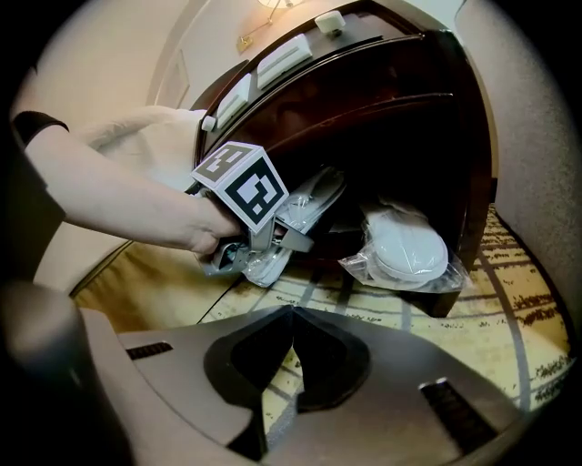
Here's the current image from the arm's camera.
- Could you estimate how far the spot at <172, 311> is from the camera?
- About 25.9 cm.
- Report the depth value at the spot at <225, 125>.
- About 19.5 cm.
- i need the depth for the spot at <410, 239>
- About 12.7 cm.
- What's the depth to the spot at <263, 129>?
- About 15.8 cm.
